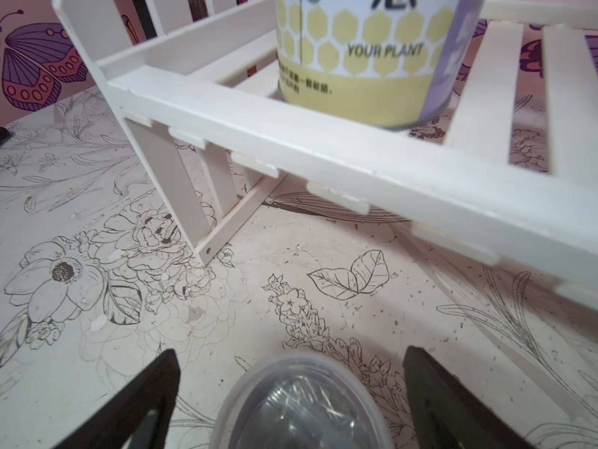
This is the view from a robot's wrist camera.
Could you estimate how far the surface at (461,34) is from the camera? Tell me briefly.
Estimated at 0.077m.
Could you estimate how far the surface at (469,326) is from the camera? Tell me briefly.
Estimated at 0.180m.
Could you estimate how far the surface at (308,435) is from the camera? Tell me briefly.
Estimated at 0.098m.
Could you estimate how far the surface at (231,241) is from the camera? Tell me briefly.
Estimated at 0.227m.
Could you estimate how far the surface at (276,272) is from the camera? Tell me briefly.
Estimated at 0.208m.
